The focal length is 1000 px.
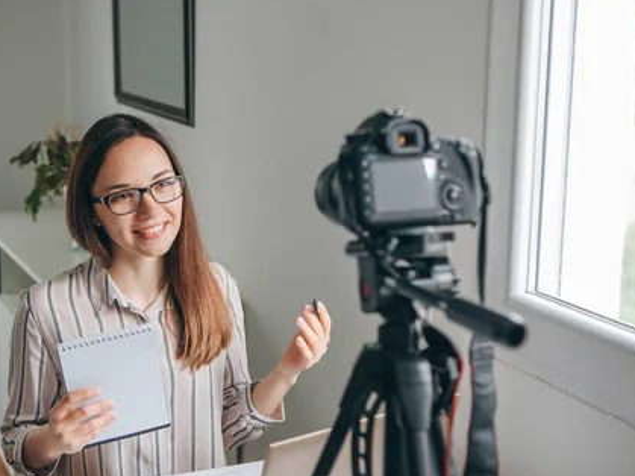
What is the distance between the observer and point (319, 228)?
203 cm

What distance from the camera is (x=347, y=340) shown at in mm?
1927

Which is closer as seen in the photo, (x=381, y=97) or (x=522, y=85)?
(x=522, y=85)

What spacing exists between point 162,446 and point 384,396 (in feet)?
2.47

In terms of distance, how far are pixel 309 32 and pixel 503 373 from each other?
0.85 meters

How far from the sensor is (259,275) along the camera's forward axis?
7.68 ft

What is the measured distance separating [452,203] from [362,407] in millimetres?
226

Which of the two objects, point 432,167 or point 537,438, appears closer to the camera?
point 432,167

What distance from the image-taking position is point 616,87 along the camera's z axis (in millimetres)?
1448

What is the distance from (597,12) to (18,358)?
1031 millimetres

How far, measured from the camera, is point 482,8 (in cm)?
152

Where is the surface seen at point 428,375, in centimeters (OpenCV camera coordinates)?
(11, 13, 97)

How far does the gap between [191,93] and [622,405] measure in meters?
1.60

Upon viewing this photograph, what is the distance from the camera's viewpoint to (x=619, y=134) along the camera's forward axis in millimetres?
1452

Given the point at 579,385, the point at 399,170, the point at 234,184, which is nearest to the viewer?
the point at 399,170

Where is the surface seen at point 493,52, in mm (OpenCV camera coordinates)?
(262, -277, 1496)

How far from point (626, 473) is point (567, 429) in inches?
4.7

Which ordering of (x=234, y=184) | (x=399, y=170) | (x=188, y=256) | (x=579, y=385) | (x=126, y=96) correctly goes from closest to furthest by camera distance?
(x=399, y=170) → (x=579, y=385) → (x=188, y=256) → (x=234, y=184) → (x=126, y=96)

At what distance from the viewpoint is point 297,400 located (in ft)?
7.21

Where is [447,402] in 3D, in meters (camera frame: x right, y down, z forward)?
(0.13, 0.17, 1.04)

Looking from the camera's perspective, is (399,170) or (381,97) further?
(381,97)

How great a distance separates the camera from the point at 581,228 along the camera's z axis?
59.7 inches

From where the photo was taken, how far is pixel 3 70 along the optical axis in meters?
3.83
